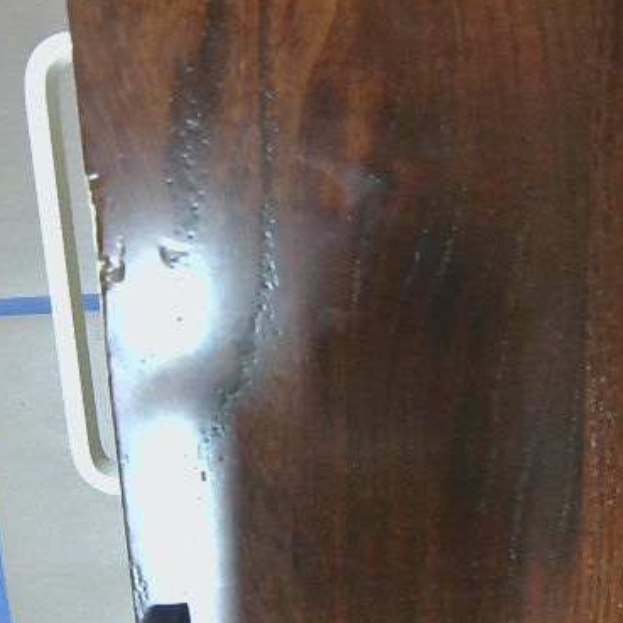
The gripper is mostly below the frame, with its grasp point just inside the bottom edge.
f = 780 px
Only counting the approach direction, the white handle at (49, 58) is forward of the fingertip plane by 12.3 centimeters.
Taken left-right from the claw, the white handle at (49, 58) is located 12.1 centimeters to the left.
